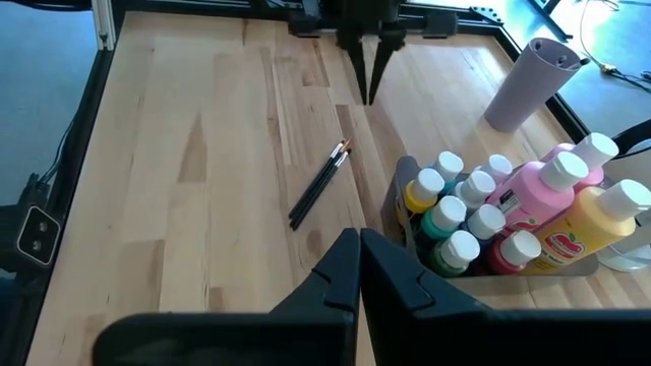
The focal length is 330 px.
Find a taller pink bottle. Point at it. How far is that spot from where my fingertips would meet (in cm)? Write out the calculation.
Where the fingertips would meet: at (364, 239), depth ≈ 10.9 cm
Taller pink bottle: at (532, 197), depth ≈ 28.1 cm
Ahead = object depth − fingertip depth = 28.1 − 10.9 = 17.2 cm
Right of the fingertips ≈ 16.1 cm
Down from the fingertips ≈ -0.6 cm
Total distance = √(ahead² + right² + down²) = √(17.2² + 16.1² + (-0.6)²) = 23.6 cm
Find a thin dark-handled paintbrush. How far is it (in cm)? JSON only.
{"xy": [301, 214], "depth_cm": 38.1}
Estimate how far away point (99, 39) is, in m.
0.476
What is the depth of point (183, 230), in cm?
34.7
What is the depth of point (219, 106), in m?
0.457
